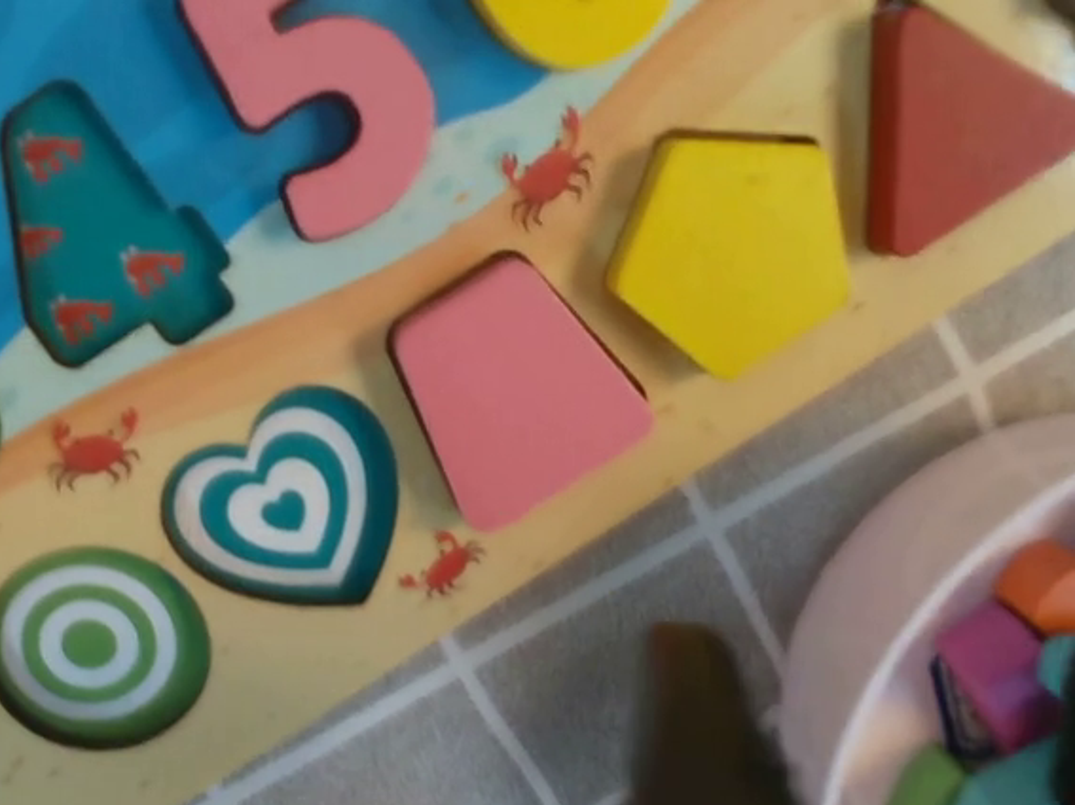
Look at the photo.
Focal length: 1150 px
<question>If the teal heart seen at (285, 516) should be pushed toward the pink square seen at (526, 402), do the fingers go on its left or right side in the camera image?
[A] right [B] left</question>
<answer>B</answer>
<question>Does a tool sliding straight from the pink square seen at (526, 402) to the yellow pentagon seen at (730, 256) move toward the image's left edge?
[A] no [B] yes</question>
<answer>A</answer>
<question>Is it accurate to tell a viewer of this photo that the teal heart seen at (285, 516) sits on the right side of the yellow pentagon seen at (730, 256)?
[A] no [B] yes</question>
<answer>A</answer>
